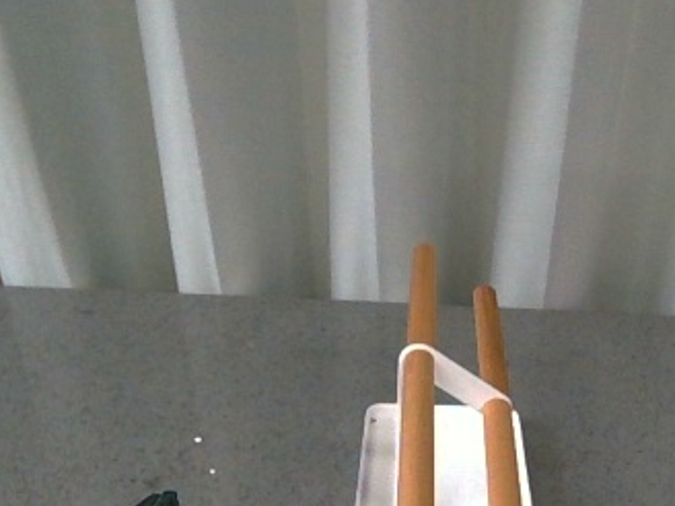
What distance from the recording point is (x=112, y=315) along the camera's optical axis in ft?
2.37

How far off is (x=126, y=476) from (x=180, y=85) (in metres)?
0.30

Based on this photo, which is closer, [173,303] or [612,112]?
[612,112]

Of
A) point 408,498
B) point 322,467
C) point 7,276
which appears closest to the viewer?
point 408,498

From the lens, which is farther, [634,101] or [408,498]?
[634,101]

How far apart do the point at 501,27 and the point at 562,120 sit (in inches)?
3.33

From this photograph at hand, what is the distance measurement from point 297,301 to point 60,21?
289 millimetres

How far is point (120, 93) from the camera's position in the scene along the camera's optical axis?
718mm

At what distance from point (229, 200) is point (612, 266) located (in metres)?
0.34

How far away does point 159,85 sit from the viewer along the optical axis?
663 millimetres

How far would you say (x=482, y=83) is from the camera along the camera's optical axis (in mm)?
666

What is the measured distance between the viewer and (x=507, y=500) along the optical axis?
328 mm

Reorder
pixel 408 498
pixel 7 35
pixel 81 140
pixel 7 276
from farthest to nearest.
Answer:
pixel 7 276
pixel 81 140
pixel 7 35
pixel 408 498

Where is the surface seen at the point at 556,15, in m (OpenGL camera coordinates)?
(0.162, 0.174, -0.612)

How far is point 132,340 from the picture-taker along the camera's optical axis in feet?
2.25

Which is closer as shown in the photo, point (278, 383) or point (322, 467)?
point (322, 467)

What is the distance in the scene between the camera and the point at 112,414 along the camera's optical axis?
0.59 meters

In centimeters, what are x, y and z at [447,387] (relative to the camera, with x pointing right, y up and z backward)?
(5.4, -6.6, -39.4)

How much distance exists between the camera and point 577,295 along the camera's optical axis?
2.388 ft

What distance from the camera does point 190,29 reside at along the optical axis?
0.64 meters

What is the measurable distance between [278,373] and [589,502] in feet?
0.84

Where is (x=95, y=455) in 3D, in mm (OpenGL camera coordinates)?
(-157, -133, -546)

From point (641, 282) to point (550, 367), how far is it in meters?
0.16
